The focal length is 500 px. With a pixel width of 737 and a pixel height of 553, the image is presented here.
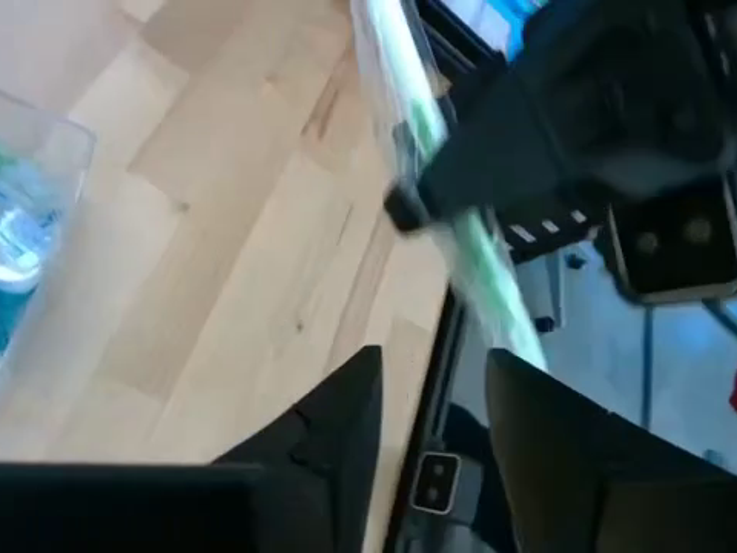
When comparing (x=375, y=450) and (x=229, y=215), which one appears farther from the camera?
(x=229, y=215)

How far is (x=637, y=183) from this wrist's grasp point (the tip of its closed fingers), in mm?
78

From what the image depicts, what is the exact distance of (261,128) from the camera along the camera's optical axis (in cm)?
41.7

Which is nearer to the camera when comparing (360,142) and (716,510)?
(716,510)

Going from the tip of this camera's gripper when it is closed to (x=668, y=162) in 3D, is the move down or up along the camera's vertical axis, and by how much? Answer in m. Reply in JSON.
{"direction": "up", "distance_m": 0.051}

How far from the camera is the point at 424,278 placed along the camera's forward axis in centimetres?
47.1

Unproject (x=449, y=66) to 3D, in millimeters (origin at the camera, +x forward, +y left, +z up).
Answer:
(563, -92, 238)

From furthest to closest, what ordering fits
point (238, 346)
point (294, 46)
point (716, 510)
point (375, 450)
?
point (294, 46)
point (238, 346)
point (375, 450)
point (716, 510)

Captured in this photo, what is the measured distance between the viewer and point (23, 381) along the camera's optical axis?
0.29 meters

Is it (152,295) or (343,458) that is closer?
(343,458)

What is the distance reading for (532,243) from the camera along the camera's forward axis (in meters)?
0.75

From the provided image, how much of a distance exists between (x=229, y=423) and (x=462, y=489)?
17.6 centimetres

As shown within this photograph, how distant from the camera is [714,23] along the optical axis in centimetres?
12.0

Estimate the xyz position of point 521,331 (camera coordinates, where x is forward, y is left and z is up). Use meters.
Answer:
(0.128, -0.040, -0.014)

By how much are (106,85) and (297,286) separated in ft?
0.65

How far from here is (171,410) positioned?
323mm

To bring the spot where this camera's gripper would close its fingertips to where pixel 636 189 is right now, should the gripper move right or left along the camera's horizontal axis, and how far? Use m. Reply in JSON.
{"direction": "right", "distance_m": 0.059}

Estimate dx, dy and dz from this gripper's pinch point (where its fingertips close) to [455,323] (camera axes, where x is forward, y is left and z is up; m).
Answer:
(0.364, -0.069, -0.025)

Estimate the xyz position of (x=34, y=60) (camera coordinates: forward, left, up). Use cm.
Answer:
(33.7, 22.2, 14.3)

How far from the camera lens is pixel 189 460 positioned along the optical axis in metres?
0.32

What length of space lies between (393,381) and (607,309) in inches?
77.63

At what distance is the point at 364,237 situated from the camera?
445 mm

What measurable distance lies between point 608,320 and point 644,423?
45.1 cm

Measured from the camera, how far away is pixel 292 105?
0.44 m

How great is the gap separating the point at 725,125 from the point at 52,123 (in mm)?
369

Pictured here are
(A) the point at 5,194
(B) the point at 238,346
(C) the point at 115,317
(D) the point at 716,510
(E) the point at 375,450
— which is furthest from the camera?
(B) the point at 238,346

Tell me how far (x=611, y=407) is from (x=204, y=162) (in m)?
2.00
